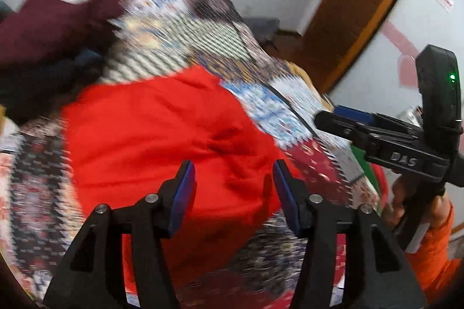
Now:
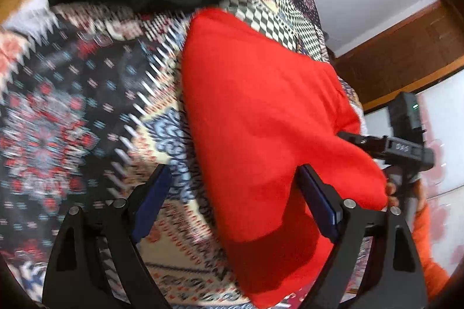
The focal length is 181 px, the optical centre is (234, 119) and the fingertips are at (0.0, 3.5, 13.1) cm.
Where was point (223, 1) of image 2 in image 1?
[103, 69]
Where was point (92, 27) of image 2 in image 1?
[38, 134]
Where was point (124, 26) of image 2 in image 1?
[54, 125]
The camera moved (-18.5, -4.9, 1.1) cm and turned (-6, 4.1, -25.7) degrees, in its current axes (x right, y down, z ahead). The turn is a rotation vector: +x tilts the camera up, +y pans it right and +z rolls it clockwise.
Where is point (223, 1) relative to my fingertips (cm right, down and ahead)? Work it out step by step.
Match in image 1: (103, 69)
Lens distortion: too large to triangulate
Depth ≈ 24.2 cm
Right of the camera ≈ -1.7 cm
Down from the camera ≈ -18.6 cm
From the fingertips = (right, down, depth) − fingertips = (-1.7, -18.6, 24.2) − (0.0, 3.5, 13.1) = (-1.7, -22.1, 11.1) cm
Is that point where the fingertips would close? no
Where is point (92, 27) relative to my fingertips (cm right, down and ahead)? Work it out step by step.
Match in image 1: (38, 134)
Lens distortion: too large to triangulate
Depth ≈ 13.1 cm
Right of the camera ≈ -15.5 cm
Down from the camera ≈ -10.0 cm
From the fingertips = (right, down, depth) − fingertips = (-15.5, -10.0, 13.1) − (0.0, 3.5, 13.1) = (-15.5, -13.5, 0.0) cm
Is that point where the fingertips would close? no
